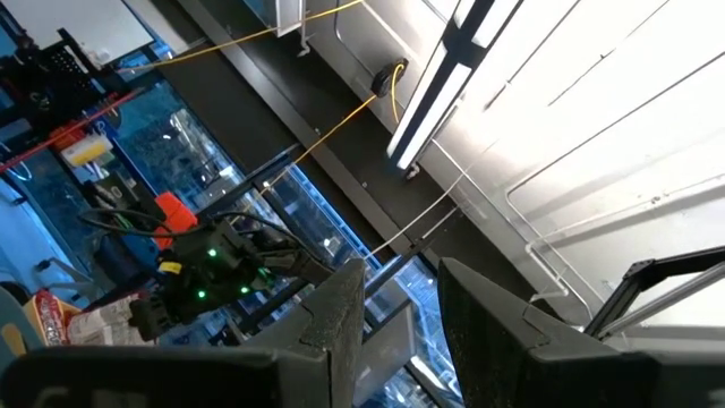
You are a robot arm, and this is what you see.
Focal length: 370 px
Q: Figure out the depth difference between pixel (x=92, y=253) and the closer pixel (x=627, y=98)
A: 0.92 m.
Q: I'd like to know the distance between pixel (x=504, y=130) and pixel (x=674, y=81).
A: 1.11 m.
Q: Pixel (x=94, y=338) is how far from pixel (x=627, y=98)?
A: 2.55 m.
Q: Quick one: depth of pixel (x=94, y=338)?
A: 0.49 m.
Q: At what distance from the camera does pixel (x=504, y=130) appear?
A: 2.83 m.
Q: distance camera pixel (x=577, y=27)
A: 2.00 m.
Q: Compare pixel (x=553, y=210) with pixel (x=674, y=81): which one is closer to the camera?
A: Pixel (x=674, y=81).
